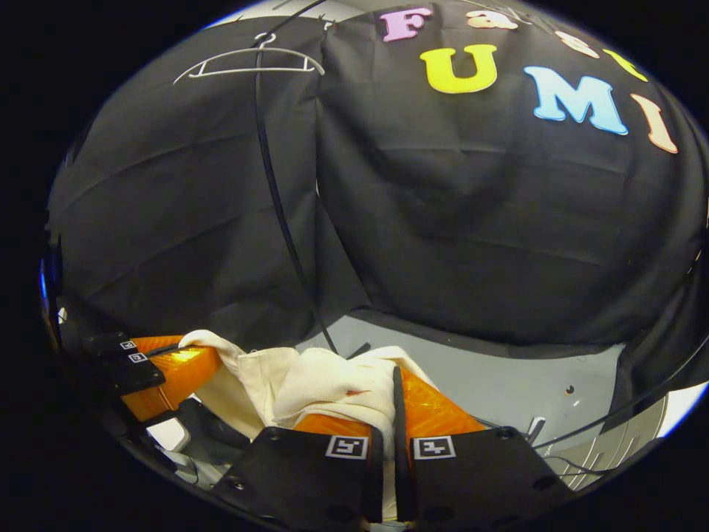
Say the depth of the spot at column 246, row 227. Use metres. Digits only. 0.875
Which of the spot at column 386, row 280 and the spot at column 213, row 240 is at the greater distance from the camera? spot at column 386, row 280
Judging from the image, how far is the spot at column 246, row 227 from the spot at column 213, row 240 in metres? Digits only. 0.151
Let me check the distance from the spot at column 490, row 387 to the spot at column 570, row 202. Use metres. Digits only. 0.764
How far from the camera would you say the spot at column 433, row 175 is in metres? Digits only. 0.732
